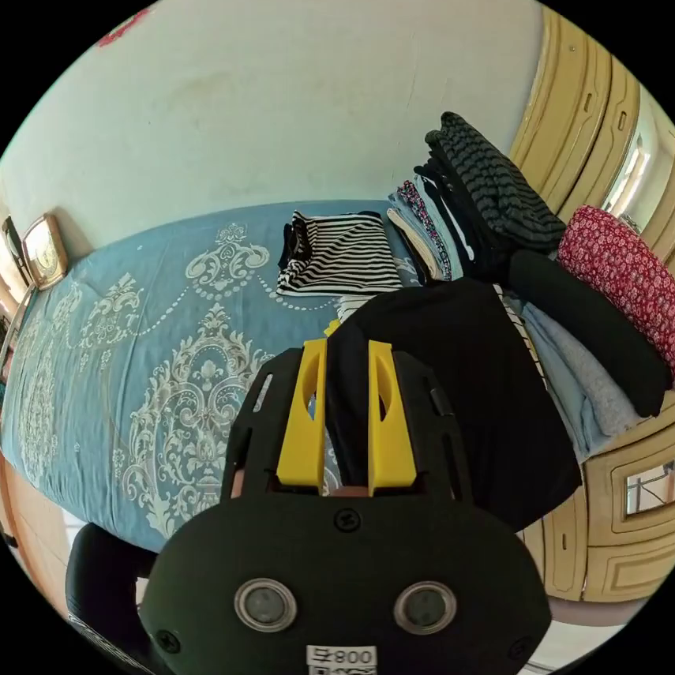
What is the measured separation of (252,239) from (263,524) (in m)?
0.795

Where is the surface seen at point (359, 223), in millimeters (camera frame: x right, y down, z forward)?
(73, -397, 713)

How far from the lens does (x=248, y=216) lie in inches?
30.45

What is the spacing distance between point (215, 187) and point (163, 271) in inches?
16.64

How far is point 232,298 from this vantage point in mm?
542

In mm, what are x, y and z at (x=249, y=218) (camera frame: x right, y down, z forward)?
(-347, -466, 765)

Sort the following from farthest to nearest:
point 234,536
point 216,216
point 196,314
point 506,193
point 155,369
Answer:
point 216,216
point 196,314
point 155,369
point 506,193
point 234,536

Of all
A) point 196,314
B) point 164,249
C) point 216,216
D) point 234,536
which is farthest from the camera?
point 216,216

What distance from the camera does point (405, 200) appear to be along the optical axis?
25.90 inches

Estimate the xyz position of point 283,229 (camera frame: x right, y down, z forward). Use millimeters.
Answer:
(-178, -355, 674)

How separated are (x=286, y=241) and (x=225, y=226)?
12.34 inches

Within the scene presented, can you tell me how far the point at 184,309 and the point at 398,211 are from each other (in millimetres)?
739

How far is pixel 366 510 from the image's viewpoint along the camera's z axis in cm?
4.4

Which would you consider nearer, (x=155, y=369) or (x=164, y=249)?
(x=155, y=369)

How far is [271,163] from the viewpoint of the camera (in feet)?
2.301

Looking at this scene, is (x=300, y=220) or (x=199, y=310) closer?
(x=199, y=310)

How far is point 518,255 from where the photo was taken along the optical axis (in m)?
0.389

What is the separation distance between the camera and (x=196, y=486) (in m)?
0.300

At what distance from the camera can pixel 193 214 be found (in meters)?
0.787

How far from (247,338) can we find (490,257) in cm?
60.2

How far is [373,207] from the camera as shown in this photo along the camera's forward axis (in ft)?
2.803

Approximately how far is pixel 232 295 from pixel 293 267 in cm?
17.8

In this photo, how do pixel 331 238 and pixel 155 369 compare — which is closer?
pixel 155 369
